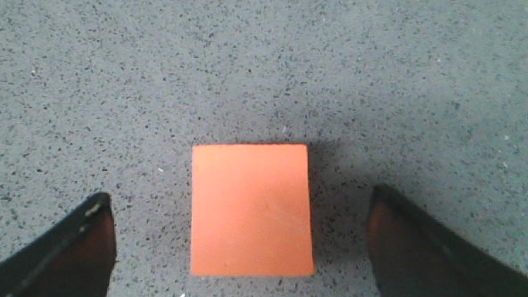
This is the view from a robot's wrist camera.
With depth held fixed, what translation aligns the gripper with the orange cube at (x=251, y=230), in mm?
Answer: right: 2 mm and down: 62 mm
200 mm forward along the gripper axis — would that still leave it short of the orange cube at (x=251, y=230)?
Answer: no
